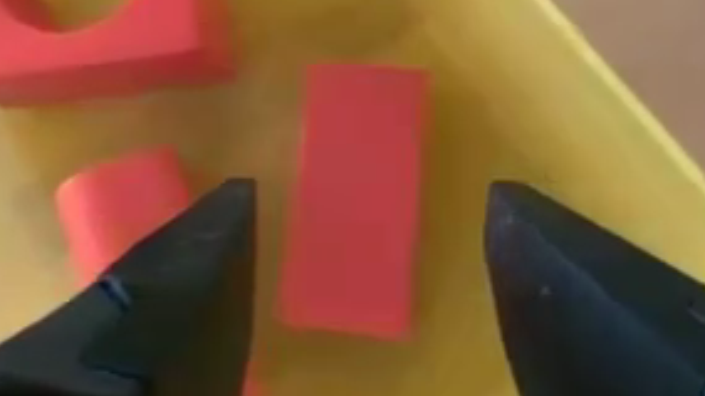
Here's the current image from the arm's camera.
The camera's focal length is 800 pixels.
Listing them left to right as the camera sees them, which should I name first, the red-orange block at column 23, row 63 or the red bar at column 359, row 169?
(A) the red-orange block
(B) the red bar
(A)
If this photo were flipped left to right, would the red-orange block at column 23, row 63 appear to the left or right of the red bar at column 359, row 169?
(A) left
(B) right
(B)
